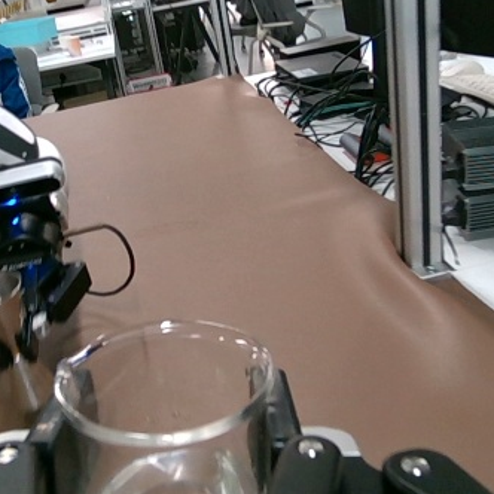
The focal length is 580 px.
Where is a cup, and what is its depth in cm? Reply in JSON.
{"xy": [161, 401], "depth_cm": 15.8}
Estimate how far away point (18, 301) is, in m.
0.53
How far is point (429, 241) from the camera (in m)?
0.65
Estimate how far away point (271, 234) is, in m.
0.81
